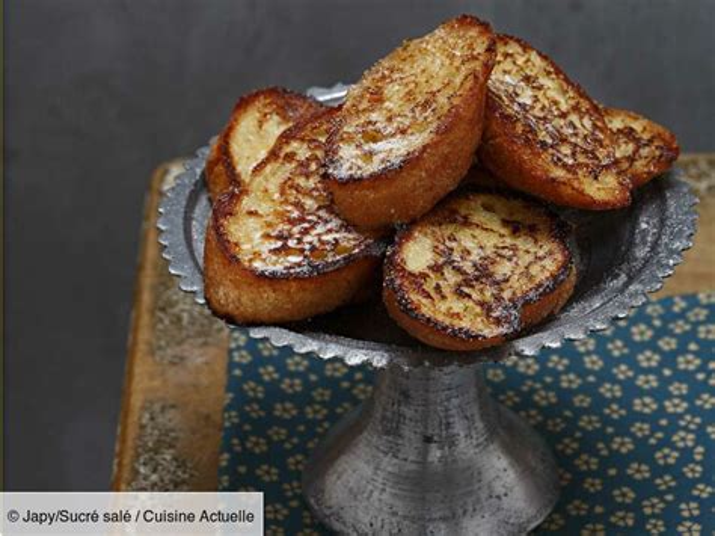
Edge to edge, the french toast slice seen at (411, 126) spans 56 mm.
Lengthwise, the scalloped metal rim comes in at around 197 mm.
